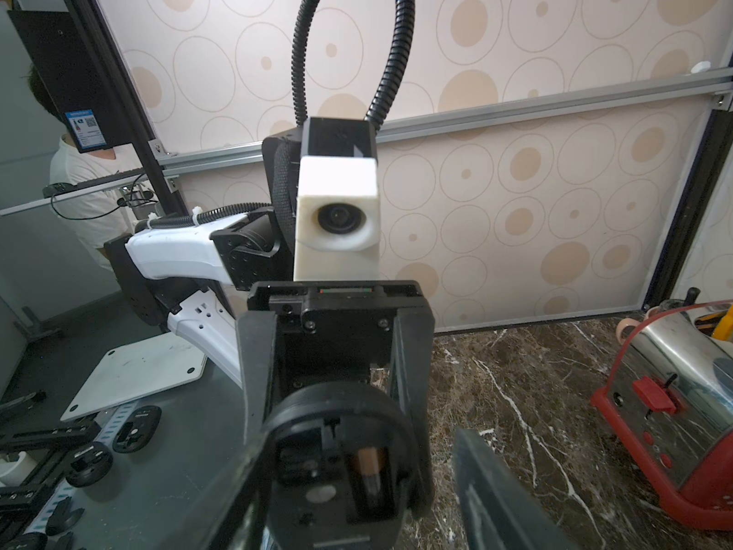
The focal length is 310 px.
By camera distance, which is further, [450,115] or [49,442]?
[49,442]

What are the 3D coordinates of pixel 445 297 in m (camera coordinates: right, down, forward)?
(0.189, 0.049, 0.742)

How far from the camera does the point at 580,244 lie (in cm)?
67.5

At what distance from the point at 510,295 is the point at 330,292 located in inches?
26.47

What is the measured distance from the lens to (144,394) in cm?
66.4

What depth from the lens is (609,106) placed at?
20.35 inches

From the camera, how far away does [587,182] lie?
0.611 meters

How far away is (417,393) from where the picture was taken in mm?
137

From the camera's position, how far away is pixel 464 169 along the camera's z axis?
1.958 ft

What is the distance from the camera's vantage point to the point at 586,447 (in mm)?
471

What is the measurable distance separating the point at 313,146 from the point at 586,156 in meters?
0.661

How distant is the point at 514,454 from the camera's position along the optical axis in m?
0.477

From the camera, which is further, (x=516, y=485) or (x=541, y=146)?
(x=541, y=146)

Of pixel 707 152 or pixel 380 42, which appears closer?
pixel 380 42

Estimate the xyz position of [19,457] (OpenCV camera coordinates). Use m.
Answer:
(-0.649, 0.319, 0.572)

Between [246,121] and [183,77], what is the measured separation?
115 millimetres

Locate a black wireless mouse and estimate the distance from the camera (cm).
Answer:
(339, 457), 9.8 cm

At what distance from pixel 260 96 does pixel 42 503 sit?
0.745 m
